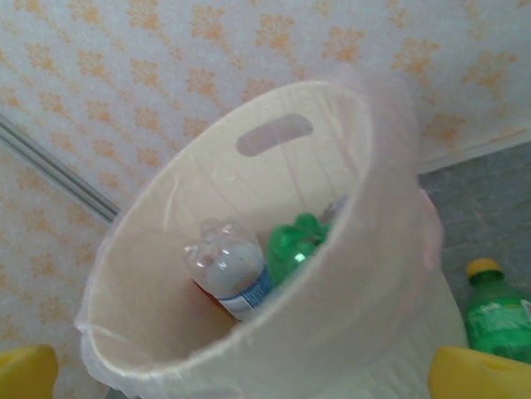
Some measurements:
### Would pulling the orange cap located at (484, 264) to the left bring it closer to the centre of the photo?
yes

### Before grasping, the arm should get the green bottle located at (503, 317) into the image centre. Should the camera yaw left or right?
right

### On a round trip from its current spot to the green bottle located at (503, 317) and back, does the gripper's outbound leg head left in the camera view?
no

